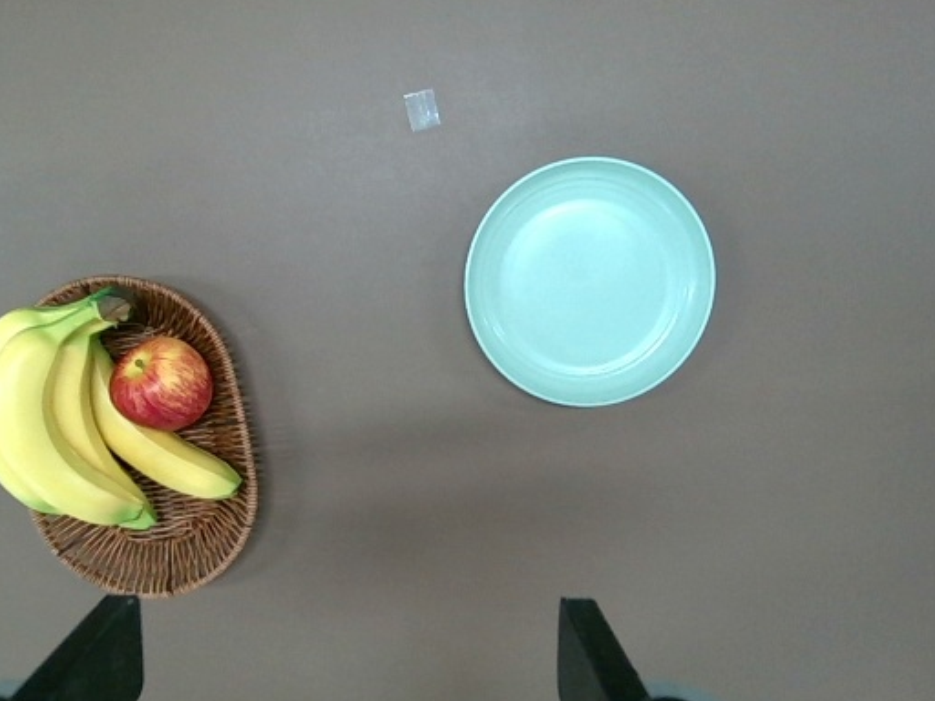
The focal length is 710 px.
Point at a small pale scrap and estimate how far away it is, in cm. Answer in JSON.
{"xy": [420, 104], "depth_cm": 57.0}
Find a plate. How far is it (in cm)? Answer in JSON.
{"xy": [592, 263], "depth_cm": 57.4}
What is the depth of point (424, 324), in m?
0.593
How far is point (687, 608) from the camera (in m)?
0.611
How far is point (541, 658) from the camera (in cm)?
62.5
